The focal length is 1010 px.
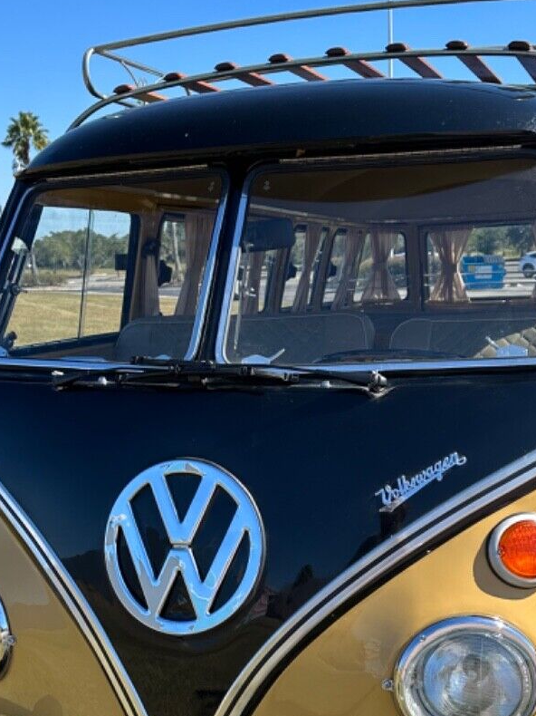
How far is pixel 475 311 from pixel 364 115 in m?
0.63

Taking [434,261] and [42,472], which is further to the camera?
[434,261]

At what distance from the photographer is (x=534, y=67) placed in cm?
357

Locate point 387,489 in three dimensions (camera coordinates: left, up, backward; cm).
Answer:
(-26, -29, -221)

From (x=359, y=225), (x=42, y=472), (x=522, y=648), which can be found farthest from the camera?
(x=359, y=225)

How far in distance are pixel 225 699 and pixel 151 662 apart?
0.65 feet

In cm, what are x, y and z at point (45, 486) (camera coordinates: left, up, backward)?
(55, -32, -249)

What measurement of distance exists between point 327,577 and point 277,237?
110 cm

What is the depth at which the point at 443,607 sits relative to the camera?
2117 millimetres

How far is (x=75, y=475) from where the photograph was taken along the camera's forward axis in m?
2.46

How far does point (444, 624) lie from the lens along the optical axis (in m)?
2.09

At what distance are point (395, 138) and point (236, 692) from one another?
1.42 meters

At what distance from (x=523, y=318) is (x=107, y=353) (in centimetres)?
138

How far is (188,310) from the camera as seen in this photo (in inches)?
117

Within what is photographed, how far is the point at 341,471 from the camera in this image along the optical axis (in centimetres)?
225

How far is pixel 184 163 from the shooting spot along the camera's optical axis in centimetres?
283

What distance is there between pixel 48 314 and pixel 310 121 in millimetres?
1291

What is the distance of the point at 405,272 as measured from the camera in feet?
10.4

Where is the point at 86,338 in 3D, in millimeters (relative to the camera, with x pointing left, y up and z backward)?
(648, 66, -3623)

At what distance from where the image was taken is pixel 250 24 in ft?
12.1

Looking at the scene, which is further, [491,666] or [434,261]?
[434,261]

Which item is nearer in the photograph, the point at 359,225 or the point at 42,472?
the point at 42,472

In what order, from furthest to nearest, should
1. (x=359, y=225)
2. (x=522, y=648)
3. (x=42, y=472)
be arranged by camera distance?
(x=359, y=225)
(x=42, y=472)
(x=522, y=648)
